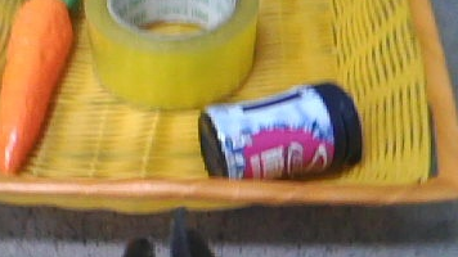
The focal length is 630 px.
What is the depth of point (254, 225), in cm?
34.8
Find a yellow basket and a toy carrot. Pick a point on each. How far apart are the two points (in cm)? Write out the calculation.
Yellow basket: at (363, 35), depth ≈ 40.3 cm
Toy carrot: at (40, 41), depth ≈ 40.3 cm
Offset across the image ≈ 20.5 cm
Depth offset = 40.3 − 40.3 = 0.0 cm
Total distance = √(offset across the image² + depth offset²) = √(20.5² + 0.0²) = 20.5 cm
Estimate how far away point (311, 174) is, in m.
0.34
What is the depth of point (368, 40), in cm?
39.6
